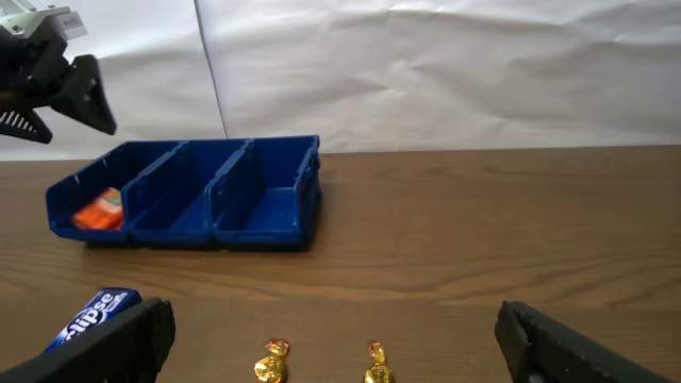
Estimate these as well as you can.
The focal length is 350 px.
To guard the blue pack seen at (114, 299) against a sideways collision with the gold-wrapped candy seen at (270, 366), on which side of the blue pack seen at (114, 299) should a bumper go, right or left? Right
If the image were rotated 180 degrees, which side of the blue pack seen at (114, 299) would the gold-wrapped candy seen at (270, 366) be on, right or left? Left
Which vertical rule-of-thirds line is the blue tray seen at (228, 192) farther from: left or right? Right
